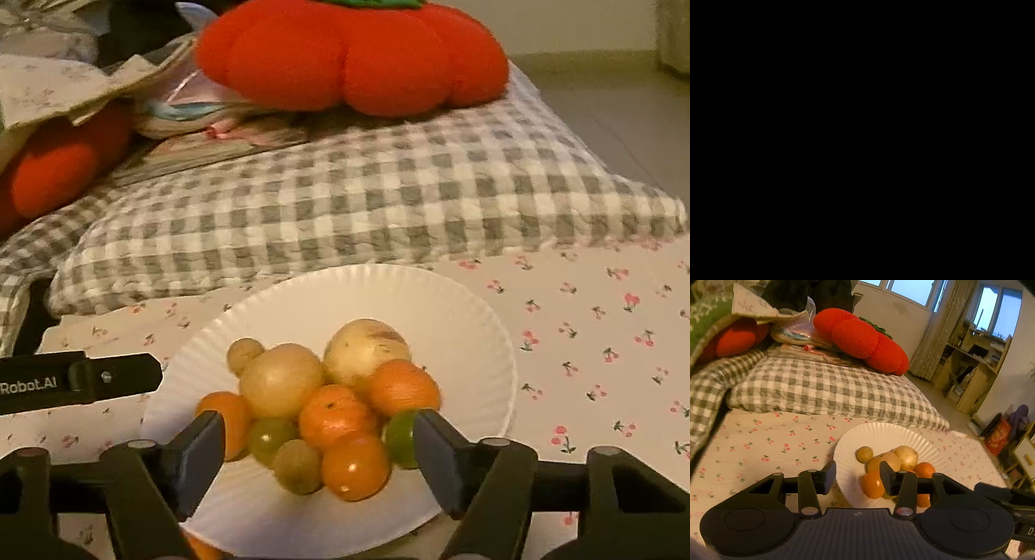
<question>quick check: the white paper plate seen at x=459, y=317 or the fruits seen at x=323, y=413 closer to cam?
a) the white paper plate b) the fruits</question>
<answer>b</answer>
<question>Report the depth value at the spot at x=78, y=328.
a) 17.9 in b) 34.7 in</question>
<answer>a</answer>
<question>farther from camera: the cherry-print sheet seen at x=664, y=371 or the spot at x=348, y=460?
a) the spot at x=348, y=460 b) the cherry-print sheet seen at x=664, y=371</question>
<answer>b</answer>
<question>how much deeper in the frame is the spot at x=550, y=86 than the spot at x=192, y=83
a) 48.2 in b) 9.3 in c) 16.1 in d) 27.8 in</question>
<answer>a</answer>
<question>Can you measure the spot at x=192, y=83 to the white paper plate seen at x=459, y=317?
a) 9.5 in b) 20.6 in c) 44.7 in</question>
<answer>b</answer>
